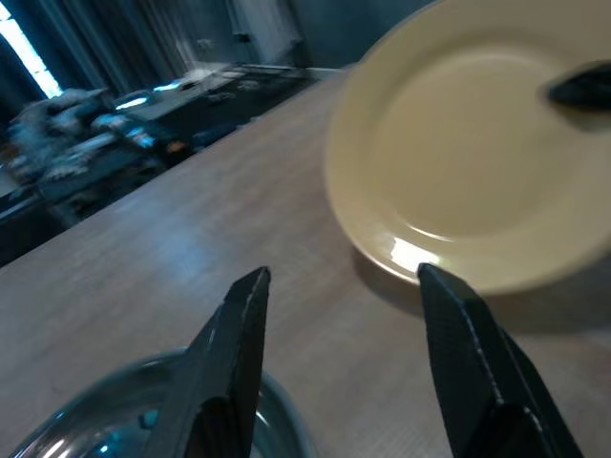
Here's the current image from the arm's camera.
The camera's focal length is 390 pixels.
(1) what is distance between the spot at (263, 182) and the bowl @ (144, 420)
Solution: 29.4 centimetres.
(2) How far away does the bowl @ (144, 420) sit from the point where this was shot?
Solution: 19.7 centimetres.
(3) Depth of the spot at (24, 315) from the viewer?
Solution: 38.0 centimetres.
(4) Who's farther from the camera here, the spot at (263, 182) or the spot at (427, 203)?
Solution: The spot at (263, 182).
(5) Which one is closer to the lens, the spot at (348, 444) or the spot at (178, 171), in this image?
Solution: The spot at (348, 444).
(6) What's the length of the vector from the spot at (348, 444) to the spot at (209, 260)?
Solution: 21.2 centimetres.
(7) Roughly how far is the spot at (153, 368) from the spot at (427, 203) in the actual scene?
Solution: 19.3 centimetres.
